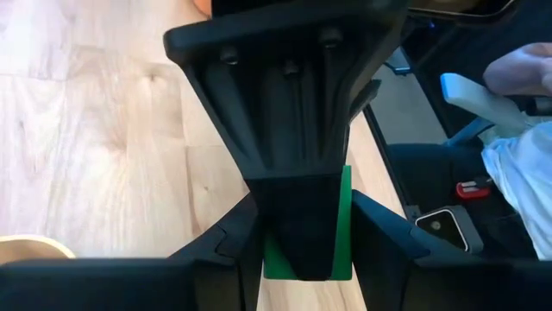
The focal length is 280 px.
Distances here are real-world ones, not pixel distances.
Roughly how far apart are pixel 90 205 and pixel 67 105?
0.090 meters

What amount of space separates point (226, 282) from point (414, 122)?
7.187 ft

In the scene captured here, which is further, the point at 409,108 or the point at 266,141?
the point at 409,108

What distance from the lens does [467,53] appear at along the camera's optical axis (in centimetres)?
200.2

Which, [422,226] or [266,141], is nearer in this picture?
[266,141]

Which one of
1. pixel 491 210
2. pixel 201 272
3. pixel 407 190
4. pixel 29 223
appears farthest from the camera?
pixel 491 210

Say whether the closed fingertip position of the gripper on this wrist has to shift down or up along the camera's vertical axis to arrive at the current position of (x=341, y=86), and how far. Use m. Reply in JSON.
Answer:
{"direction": "up", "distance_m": 0.035}

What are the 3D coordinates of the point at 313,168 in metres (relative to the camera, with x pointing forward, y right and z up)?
(0.073, 0.009, -0.003)

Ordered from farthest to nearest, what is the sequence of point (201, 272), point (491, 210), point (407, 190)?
point (491, 210)
point (407, 190)
point (201, 272)

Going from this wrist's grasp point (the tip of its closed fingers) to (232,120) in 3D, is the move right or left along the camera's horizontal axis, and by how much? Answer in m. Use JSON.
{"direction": "left", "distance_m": 0.021}

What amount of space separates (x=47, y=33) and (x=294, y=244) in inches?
12.10

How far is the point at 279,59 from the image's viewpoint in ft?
0.207

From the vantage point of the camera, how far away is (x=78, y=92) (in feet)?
0.777

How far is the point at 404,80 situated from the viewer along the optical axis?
224.4cm

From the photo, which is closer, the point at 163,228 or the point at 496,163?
the point at 163,228

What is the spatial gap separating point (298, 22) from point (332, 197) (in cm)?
4.4

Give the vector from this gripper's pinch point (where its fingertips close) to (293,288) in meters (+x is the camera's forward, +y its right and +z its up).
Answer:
(0.118, 0.002, -0.087)

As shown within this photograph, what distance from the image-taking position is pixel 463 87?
0.684m

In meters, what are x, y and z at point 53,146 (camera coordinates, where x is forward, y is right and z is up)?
(0.209, -0.170, 0.009)

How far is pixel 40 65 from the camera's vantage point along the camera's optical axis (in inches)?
9.29

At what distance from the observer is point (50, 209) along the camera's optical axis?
19.0 cm

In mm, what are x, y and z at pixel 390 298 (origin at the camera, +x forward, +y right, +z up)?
(69, 28, -35)

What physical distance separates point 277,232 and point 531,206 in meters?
0.798

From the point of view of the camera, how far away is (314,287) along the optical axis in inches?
9.23

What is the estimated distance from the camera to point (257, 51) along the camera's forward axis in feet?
0.203

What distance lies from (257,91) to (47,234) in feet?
0.653

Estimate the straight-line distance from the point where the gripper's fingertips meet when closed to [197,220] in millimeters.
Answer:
140
